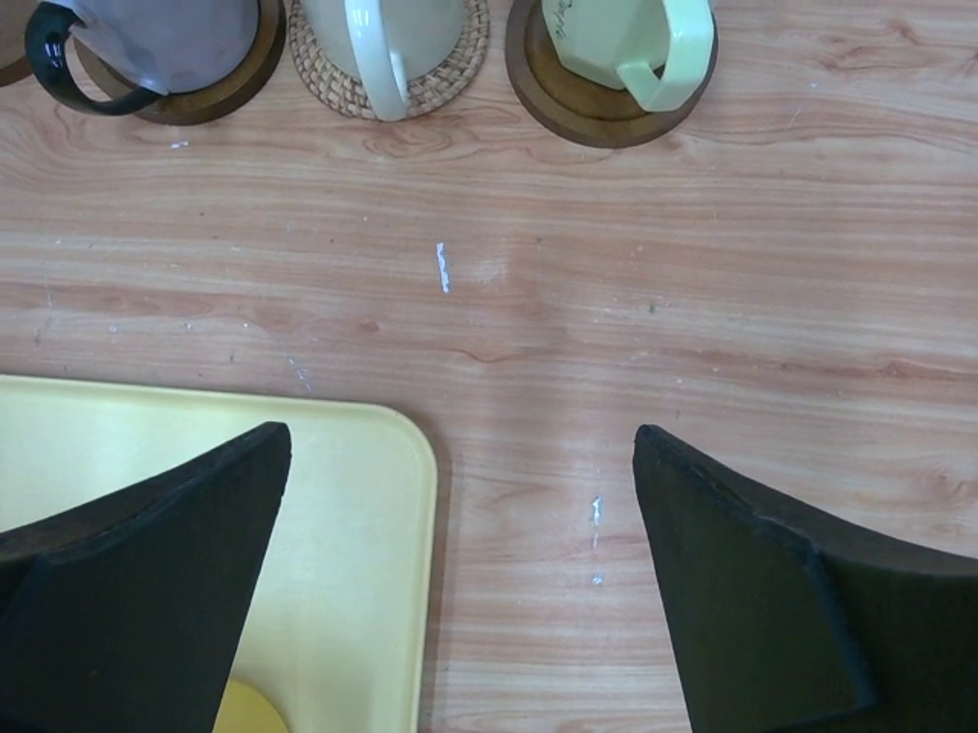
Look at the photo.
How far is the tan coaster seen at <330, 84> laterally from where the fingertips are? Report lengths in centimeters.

Left: 7.4 cm.

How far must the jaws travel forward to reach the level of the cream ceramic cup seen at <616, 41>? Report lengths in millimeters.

184 mm.

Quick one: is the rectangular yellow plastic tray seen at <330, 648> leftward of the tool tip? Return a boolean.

True

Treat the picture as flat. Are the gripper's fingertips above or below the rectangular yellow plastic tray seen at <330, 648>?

Above.

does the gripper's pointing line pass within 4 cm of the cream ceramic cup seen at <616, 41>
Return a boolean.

False

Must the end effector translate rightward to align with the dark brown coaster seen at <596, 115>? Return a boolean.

True

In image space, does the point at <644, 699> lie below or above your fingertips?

Below.

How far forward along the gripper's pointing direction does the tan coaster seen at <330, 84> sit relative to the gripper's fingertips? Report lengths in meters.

0.230 m.

